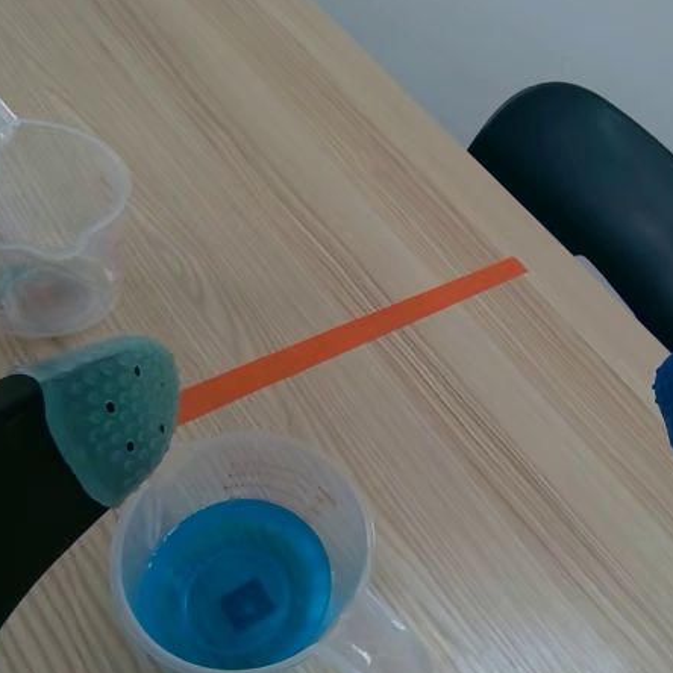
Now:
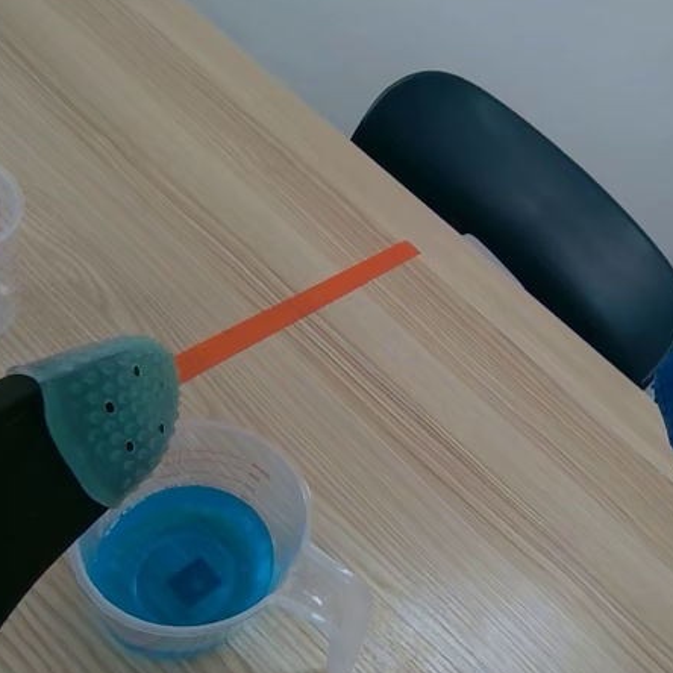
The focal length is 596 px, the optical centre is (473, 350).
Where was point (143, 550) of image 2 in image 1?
[199, 563]
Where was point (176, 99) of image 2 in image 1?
[299, 101]
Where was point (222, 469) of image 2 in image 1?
[287, 487]
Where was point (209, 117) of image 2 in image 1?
[329, 120]
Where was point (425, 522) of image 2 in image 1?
[502, 569]
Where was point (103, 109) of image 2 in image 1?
[230, 108]
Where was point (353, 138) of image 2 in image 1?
[470, 148]
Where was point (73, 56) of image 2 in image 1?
[210, 58]
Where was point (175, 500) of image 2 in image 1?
[237, 513]
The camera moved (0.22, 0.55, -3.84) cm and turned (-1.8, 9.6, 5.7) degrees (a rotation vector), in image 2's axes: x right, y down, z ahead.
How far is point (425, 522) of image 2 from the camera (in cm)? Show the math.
In image 1: (502, 569)
Lens distortion: small
With the camera's turn undone = (502, 569) rotated by (1.8, -9.6, -5.7) degrees = (423, 550)
Parallax in y = 550 - 522 = 28 px
Pixels from centre = 550 - 350 = 200 px
Depth = (focal length * move down - pixels from centre * move ahead) / parallax = (596 * 0.55 - 200 * (-3.84)) / 28 = (327.8 - (-768)) / 28 = 1095.8 / 28 = 39.1 cm
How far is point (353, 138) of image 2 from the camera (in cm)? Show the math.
In image 1: (470, 148)
Lens distortion: small
With the camera's turn undone = (470, 148) rotated by (1.8, -9.6, -5.7) degrees = (347, 129)
Parallax in y = 129 - 138 = -9 px, too small to triangulate
Estimated depth ≈ 68.2 cm
